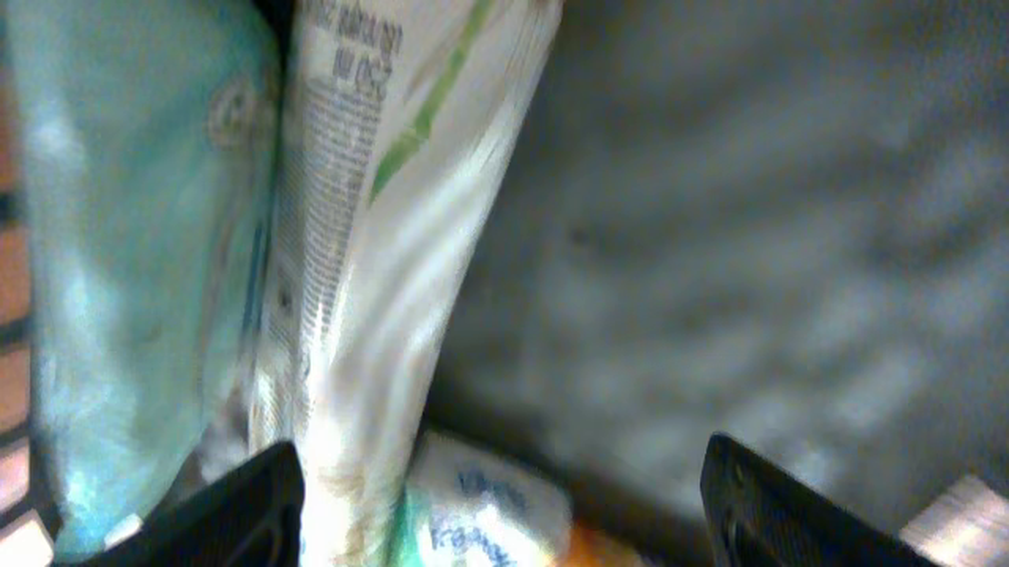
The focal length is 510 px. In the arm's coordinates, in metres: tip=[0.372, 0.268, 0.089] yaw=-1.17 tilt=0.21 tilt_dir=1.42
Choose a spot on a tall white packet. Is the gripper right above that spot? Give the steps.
Tall white packet: pixel (415, 70)
Going straight down, the gripper lands at: (544, 319)
Gap right in the image ~ -0.024 m
Gap up in the image ~ 0.070 m
Image right, in the arm's axes = (cos(yaw), sin(yaw)) = (cos(-1.17), sin(-1.17)) = (0.390, -0.921)
Image up, in the arm's axes = (-sin(yaw), cos(yaw)) = (0.921, 0.390)
Move = gap right * image right + gap up * image up = -0.024 * (0.390, -0.921) + 0.070 * (0.921, 0.390) = (0.055, 0.049) m
New position = tip + move = (0.372, 0.268) + (0.055, 0.049) = (0.427, 0.317) m
Distance to move = sqrt(0.055**2 + 0.049**2) = 0.074 m
Lined up (within 0.02 m)? 0.074 >= 0.02, so no
